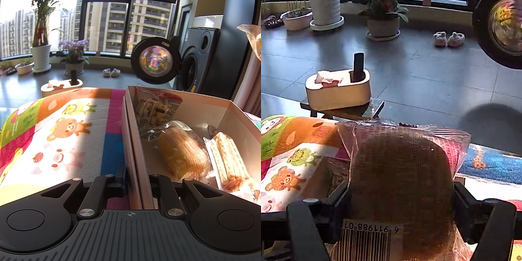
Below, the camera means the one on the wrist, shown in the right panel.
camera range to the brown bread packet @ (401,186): 0.122 m
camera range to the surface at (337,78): 1.045 m
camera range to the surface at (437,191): 0.121 m
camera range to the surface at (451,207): 0.119 m
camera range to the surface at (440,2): 2.259 m
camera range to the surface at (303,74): 1.848 m
